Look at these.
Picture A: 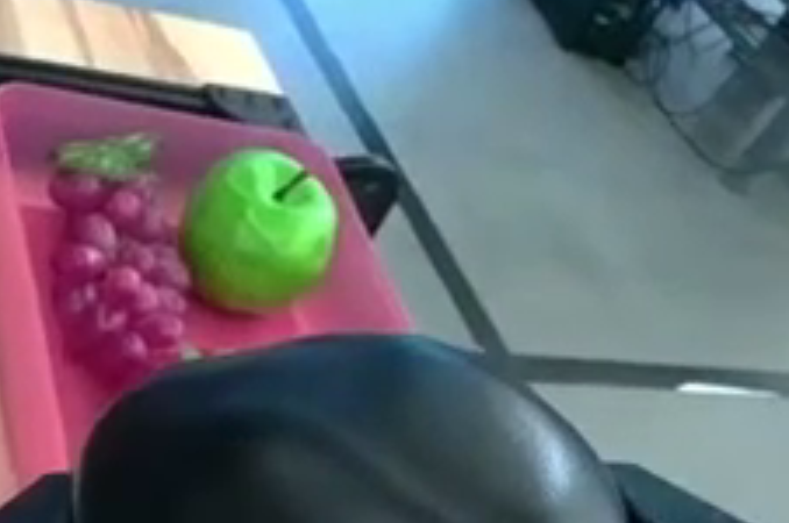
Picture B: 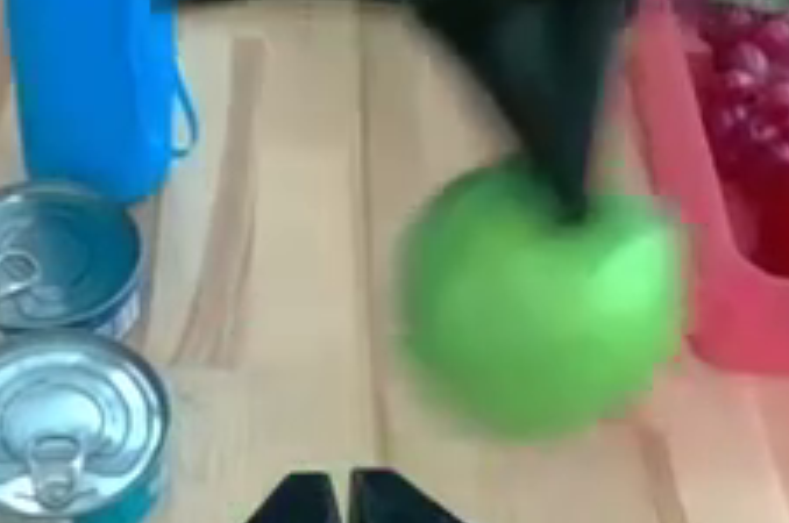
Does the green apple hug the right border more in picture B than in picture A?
yes

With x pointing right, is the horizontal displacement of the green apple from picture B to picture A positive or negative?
negative

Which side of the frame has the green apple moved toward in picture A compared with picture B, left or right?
left

